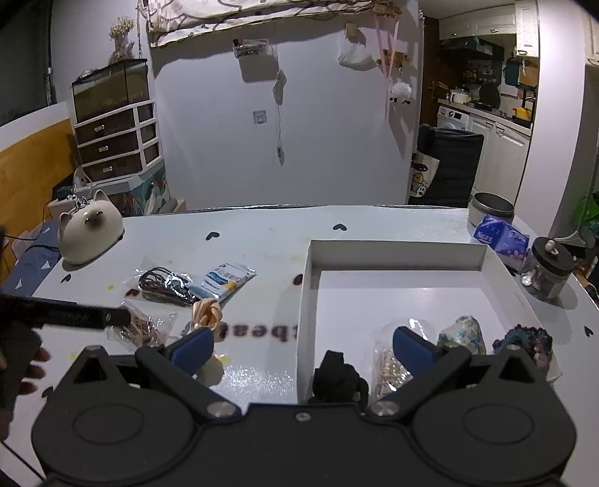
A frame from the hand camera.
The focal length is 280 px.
**Does the gap between the lens and the spot at pixel (x=486, y=148) exceed 300cm? Return JSON.**
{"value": false}

**How far is the spot at pixel (x=240, y=273) away from the white tray located at (x=397, y=249)? Use cm. Return JSON.**
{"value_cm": 25.8}

**How much deeper does the white tray located at (x=397, y=249) sit in the image than the spot at pixel (x=107, y=359)? Use cm. Return JSON.**
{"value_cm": 37.2}

